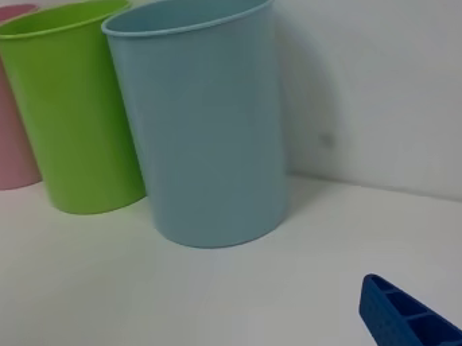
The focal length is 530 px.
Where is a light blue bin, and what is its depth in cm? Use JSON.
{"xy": [201, 96], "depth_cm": 45.4}
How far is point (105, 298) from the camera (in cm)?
48.4
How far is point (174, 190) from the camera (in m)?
0.510
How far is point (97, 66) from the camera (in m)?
0.559
